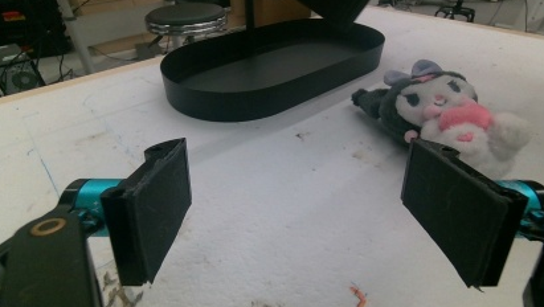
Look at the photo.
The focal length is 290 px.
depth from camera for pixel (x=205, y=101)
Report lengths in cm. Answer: 25.4 cm
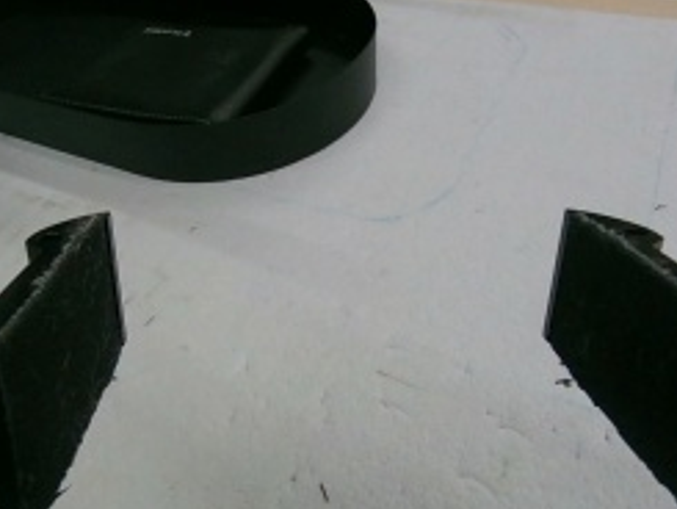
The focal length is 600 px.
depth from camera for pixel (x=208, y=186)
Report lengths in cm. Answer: 26.1 cm
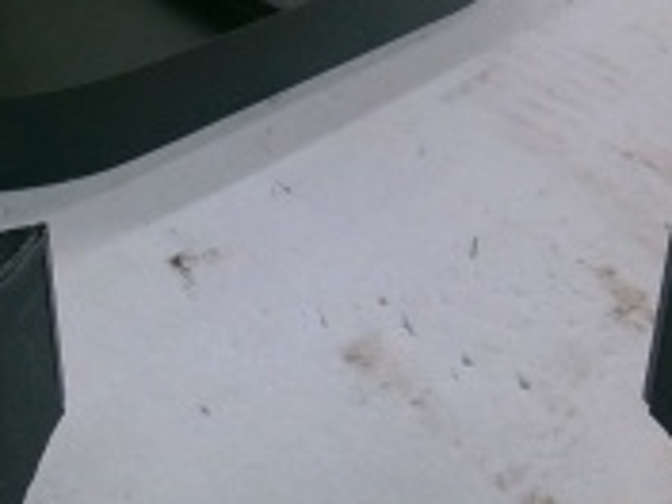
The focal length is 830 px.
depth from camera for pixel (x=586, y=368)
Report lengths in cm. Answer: 20.4 cm
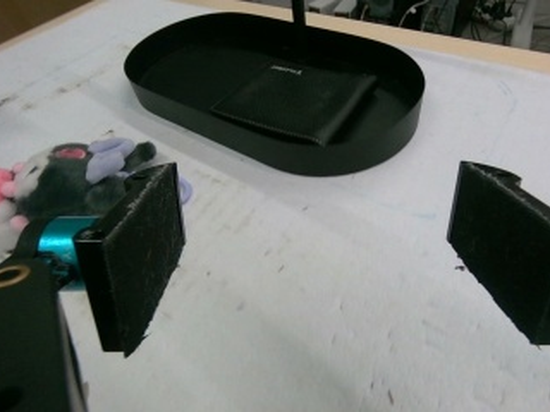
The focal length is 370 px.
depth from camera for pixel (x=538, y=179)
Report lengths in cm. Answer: 24.0 cm
